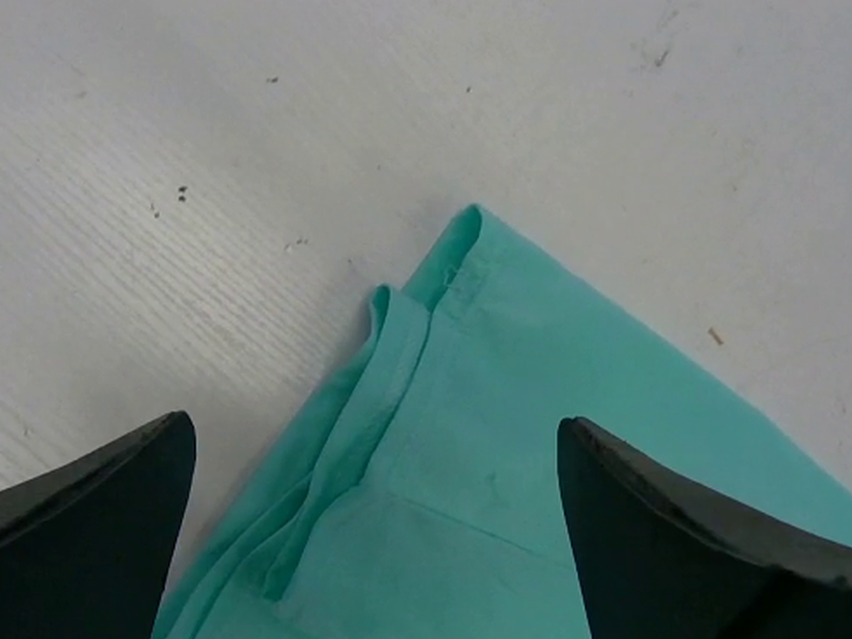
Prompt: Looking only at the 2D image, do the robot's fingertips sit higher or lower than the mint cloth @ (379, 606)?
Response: higher

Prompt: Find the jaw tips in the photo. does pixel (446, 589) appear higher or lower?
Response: lower

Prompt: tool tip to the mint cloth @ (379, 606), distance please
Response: ~11.9 centimetres

